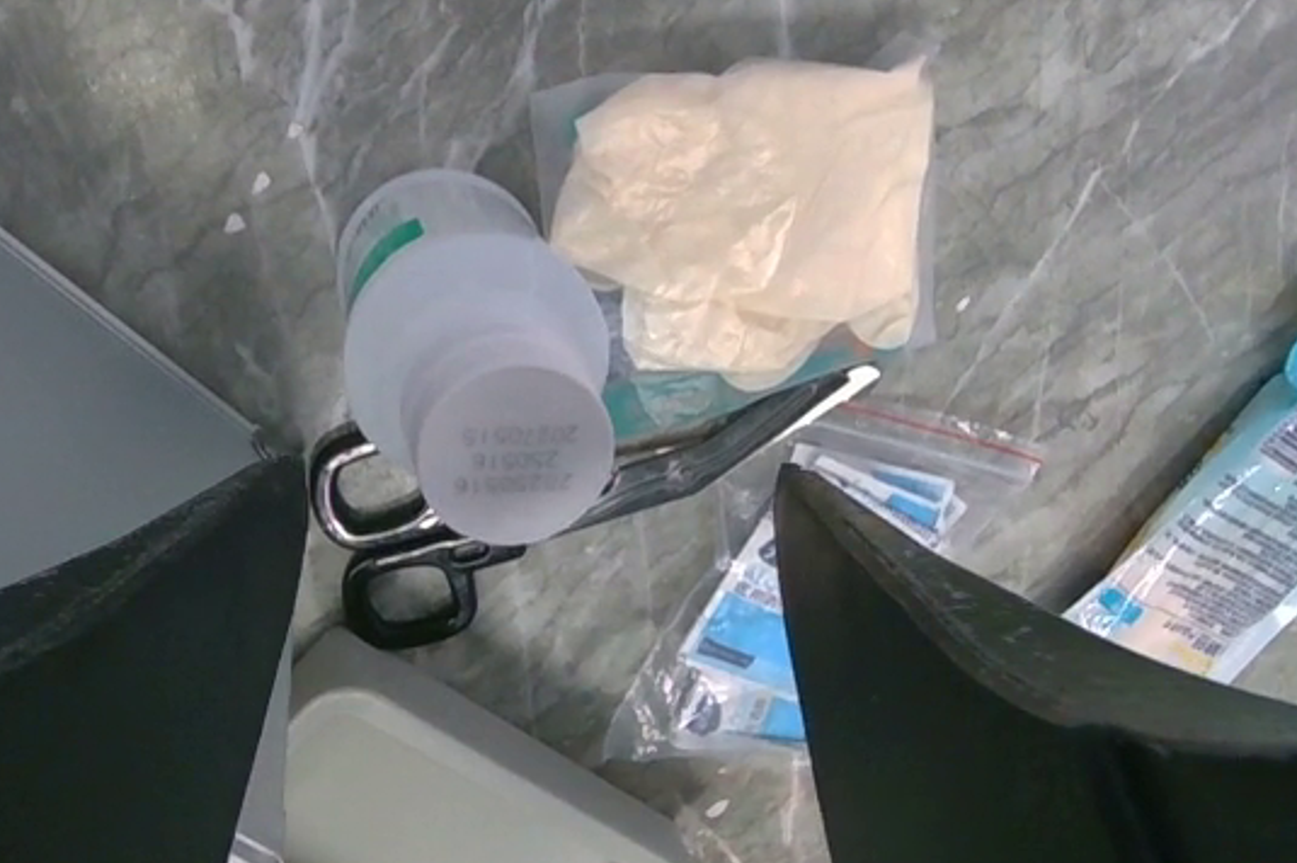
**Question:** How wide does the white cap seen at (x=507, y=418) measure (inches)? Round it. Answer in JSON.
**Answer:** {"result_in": 1}

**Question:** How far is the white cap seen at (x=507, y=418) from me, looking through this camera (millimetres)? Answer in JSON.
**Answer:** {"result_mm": 144}

